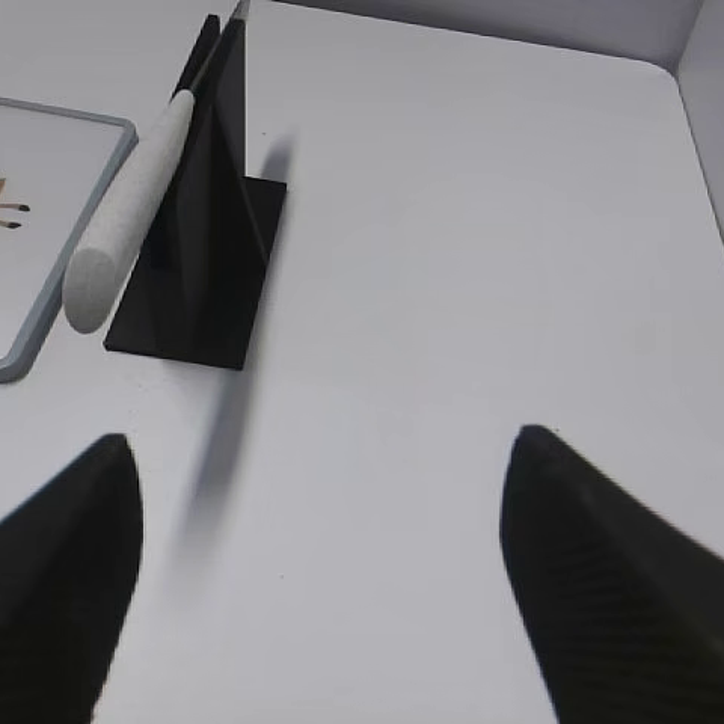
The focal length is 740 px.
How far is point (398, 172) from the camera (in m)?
0.53
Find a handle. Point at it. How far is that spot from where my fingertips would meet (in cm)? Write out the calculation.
Where the fingertips would meet: at (327, 490), depth ~ 12.1 cm
Handle: at (112, 240), depth ~ 26.2 cm
Ahead = object depth - fingertip depth = 26.2 - 12.1 = 14.1 cm
Right of the fingertips ~ -7.7 cm
Down from the fingertips ~ -5.9 cm
Straight-line distance = sqrt(ahead**2 + right**2 + down**2) = sqrt(14.1**2 + (-7.7)**2 + (-5.9)**2) = 17.1 cm
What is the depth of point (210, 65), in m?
0.37
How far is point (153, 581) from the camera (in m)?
0.34
